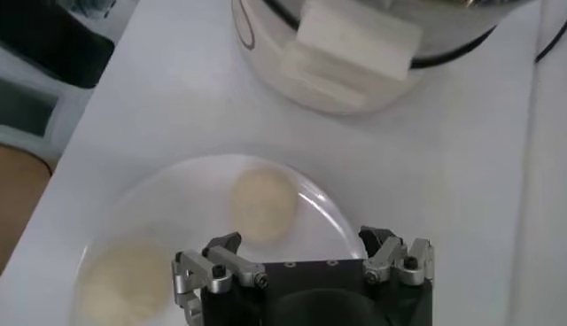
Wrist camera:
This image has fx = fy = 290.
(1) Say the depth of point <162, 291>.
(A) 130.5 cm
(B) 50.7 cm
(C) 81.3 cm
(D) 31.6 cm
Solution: (D) 31.6 cm
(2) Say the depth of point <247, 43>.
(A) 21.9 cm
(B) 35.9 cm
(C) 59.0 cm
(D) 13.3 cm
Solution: (B) 35.9 cm
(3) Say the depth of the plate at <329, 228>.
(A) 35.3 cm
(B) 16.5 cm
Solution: (A) 35.3 cm
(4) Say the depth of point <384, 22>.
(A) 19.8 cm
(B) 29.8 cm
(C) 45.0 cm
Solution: (A) 19.8 cm
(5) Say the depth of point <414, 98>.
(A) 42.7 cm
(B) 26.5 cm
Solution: (A) 42.7 cm
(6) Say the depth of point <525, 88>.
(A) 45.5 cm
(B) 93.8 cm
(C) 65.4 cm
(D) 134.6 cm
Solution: (A) 45.5 cm
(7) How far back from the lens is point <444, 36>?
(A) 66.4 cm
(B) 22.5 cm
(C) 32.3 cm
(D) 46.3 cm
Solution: (B) 22.5 cm
